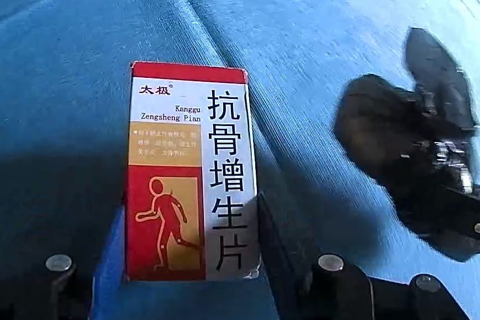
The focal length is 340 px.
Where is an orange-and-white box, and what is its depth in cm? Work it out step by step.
Pixel: (191, 205)
Opposite edges: (128, 171), (254, 170)
Span in pixels = √((254 − 128)² + (171 − 170)²) = 126 px
Physical span ≈ 4.4 cm
Distance from the camera = focal length × physical span / span in pixels = 340 × 4.4 / 126 = 11.9 cm
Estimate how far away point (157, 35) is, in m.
0.233
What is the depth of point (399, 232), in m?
0.178
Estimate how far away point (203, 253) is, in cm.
10.4
